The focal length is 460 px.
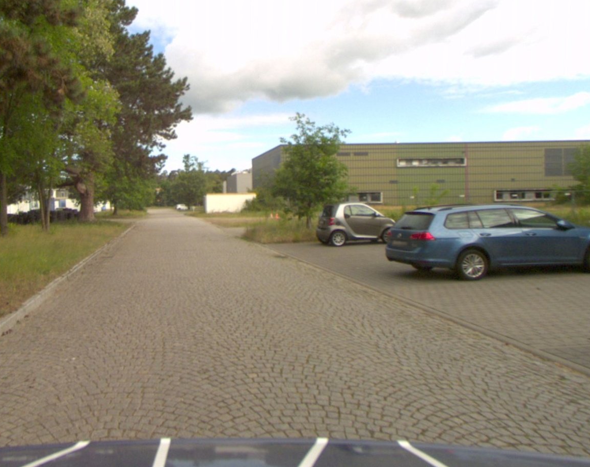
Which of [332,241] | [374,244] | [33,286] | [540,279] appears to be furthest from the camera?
[374,244]

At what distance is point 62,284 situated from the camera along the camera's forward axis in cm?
893

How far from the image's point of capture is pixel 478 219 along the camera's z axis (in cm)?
1062

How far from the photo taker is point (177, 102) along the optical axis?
24.6m

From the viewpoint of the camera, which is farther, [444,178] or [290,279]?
[444,178]

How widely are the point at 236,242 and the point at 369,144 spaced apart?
60316mm

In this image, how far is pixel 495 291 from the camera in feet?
32.6

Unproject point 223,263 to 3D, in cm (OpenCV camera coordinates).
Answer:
(-212, 84, 1316)

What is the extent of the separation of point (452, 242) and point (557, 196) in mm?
68952

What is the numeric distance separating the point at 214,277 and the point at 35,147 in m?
11.4

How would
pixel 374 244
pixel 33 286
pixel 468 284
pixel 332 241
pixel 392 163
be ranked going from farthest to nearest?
pixel 392 163 → pixel 374 244 → pixel 332 241 → pixel 468 284 → pixel 33 286

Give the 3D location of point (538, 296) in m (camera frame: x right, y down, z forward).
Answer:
(3.91, 1.03, 9.50)

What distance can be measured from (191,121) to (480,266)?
2599cm

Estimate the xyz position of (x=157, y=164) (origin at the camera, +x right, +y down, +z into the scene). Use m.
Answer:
(-11.62, -5.74, 37.15)

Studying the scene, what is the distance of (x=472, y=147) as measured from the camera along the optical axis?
81721 millimetres

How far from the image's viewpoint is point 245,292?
29.3ft

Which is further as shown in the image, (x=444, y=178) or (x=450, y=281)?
(x=444, y=178)

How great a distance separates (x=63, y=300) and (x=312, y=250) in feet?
34.3

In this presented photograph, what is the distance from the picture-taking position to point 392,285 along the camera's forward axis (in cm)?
1065

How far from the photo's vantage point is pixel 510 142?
83.4 metres

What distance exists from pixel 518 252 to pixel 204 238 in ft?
45.6

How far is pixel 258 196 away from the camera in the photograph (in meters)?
59.2

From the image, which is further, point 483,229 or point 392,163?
point 392,163
